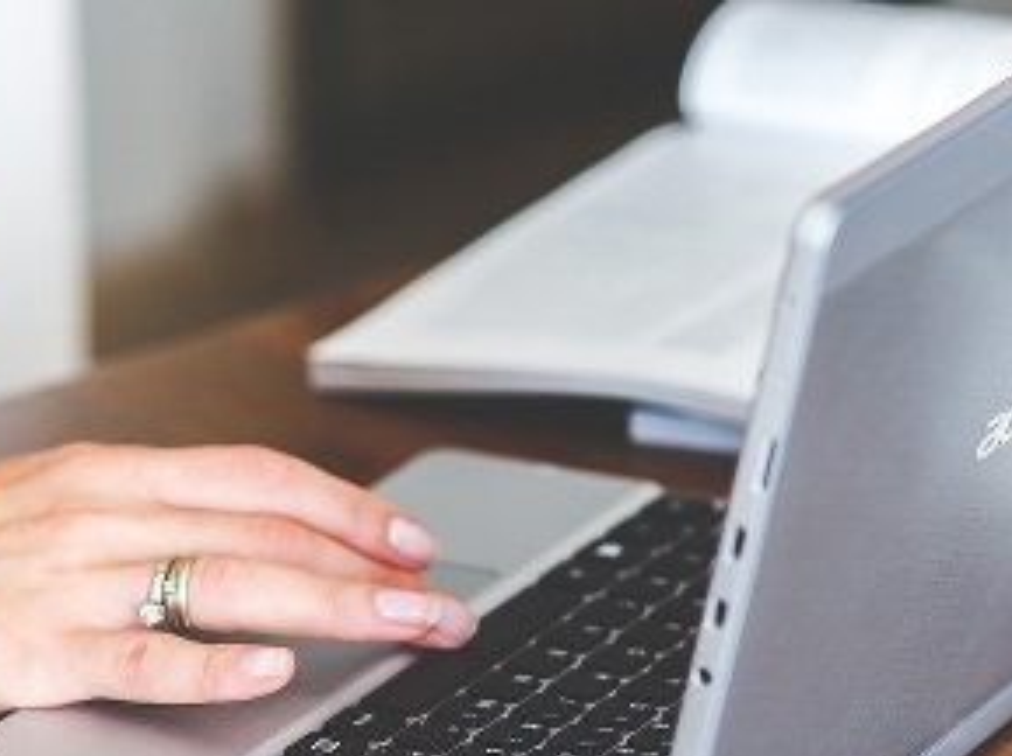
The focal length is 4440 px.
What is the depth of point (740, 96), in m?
1.45
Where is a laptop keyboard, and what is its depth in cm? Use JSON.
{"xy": [488, 740], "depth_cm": 101.2}
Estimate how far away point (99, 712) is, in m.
1.04
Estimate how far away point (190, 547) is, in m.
1.07
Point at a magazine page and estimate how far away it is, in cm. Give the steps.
Position in the image: (604, 281)
Opposite edges: (323, 386), (856, 162)
Apparent size = √((856 − 323)² + (386 − 162)²) = 578 px
Real size ≈ 16.9 cm
Depth = focal length × real size ÷ apparent size = 4440 × 16.9 ÷ 578 = 129.8 cm
